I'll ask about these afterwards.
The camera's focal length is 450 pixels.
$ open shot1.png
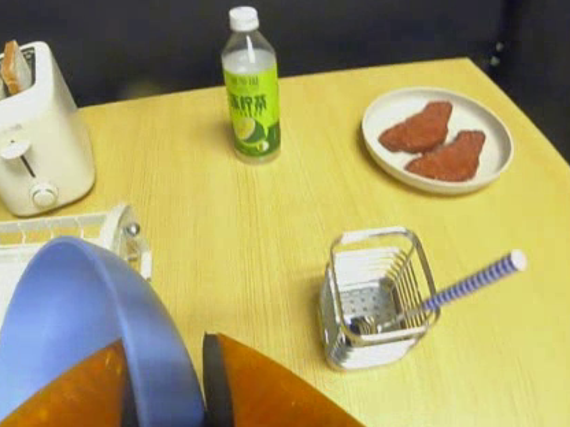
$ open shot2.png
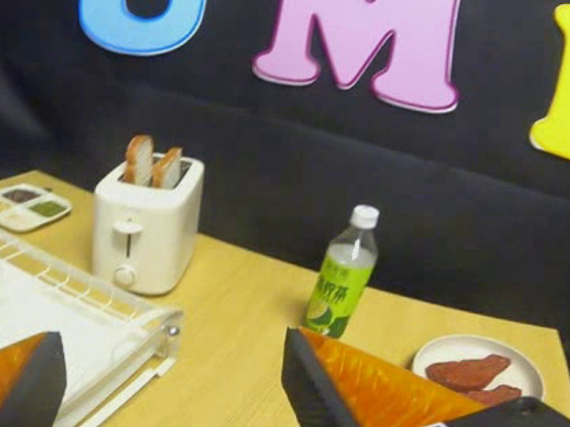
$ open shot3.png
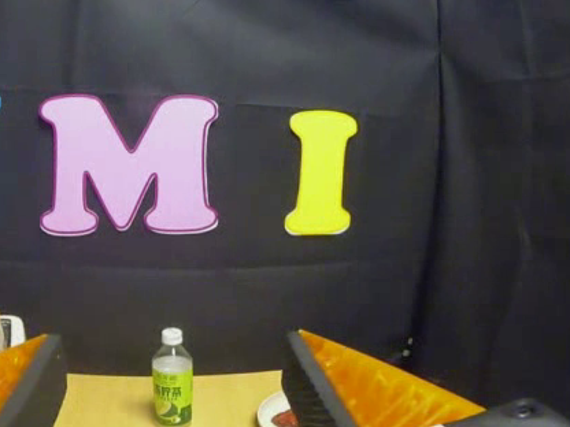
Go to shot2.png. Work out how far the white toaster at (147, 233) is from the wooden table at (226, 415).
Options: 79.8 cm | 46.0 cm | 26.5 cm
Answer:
26.5 cm
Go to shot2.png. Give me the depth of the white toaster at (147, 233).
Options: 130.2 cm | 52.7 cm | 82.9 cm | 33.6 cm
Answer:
52.7 cm
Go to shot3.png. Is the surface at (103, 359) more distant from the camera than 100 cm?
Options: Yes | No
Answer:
No
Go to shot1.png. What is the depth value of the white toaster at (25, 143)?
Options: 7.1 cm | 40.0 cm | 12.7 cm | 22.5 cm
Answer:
40.0 cm
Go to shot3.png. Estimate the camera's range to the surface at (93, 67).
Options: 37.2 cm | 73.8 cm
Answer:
73.8 cm
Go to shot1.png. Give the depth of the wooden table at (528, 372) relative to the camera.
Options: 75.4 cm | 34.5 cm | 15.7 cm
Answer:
34.5 cm
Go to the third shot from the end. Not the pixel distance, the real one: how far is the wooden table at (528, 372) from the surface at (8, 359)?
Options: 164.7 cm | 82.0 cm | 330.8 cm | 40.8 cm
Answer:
40.8 cm
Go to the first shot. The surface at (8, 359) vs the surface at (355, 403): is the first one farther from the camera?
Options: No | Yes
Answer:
No
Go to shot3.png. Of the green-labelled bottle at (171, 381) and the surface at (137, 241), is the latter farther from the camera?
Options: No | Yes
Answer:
Yes
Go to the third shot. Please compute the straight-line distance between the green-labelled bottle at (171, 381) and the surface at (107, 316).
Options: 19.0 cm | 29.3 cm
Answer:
29.3 cm
